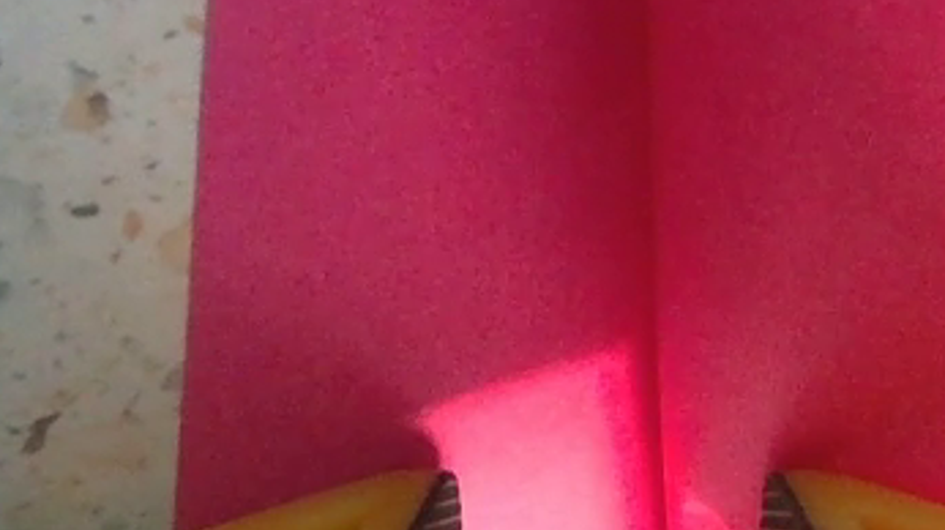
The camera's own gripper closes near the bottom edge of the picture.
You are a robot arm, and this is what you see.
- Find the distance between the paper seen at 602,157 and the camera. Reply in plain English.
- The paper seen at 602,157 lies at roughly 89 millimeters from the camera.
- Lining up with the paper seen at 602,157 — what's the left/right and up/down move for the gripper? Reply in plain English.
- In its own frame, the gripper should go toward the paper seen at 602,157 by 1 millimeter left and 30 millimeters up.
